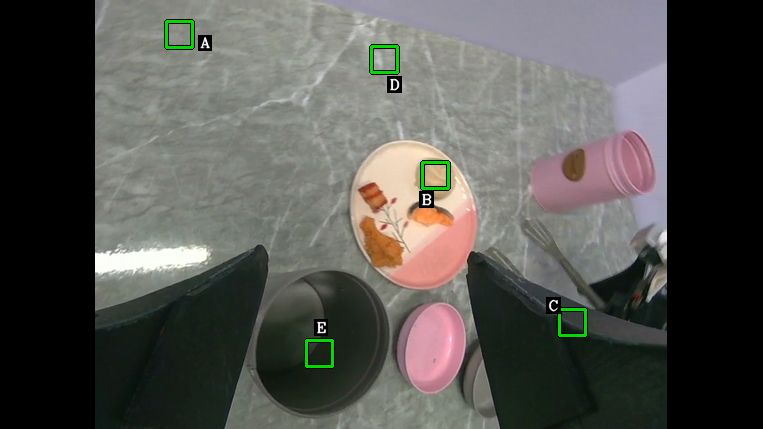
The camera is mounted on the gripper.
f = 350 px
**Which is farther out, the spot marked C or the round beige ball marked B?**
the round beige ball marked B

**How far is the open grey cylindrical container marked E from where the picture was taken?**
about 14.8 inches

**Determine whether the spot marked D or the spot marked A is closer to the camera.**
the spot marked A

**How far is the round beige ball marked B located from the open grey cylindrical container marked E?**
about 10.6 inches

